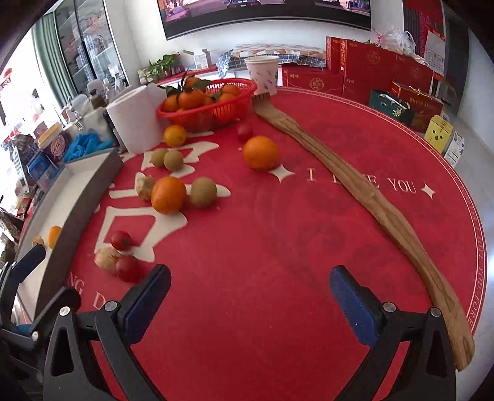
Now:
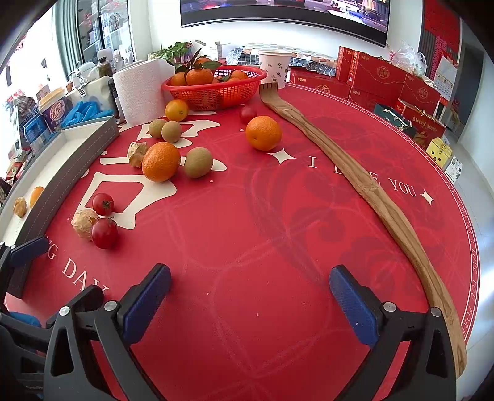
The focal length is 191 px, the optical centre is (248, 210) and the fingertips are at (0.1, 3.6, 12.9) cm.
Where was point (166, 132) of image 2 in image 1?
[168, 162]
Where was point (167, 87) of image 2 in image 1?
[162, 113]
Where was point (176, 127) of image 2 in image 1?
[177, 156]
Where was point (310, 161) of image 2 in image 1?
[309, 174]
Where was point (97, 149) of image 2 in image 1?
[104, 182]
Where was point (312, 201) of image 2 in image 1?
[314, 215]
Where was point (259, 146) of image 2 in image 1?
[258, 168]
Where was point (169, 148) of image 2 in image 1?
[174, 183]
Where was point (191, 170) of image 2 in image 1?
[198, 201]
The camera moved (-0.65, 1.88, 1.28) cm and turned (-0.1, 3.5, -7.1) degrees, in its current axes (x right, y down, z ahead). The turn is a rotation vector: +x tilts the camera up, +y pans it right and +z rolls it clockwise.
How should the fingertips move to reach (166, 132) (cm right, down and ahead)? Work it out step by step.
In image 1: (168, 162)
Lens distortion: too large to triangulate
Estimated depth: about 18.9 cm
Right of the camera: about -9.4 cm
Down from the camera: about -8.9 cm
Offset = (right, down, depth) - fingertips = (-9.4, -8.9, 18.9) - (0.1, 3.6, 12.9) = (-9.5, -12.5, 6.0) cm
Between the fingers? no
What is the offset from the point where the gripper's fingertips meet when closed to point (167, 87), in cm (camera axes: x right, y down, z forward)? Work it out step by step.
In image 1: (162, 113)
Lens distortion: too large to triangulate
Estimated depth: about 21.4 cm
Right of the camera: about -11.7 cm
Down from the camera: about -17.9 cm
Offset = (right, down, depth) - fingertips = (-11.7, -17.9, 21.4) - (0.1, 3.6, 12.9) = (-11.8, -21.5, 8.5) cm
Between the fingers? no
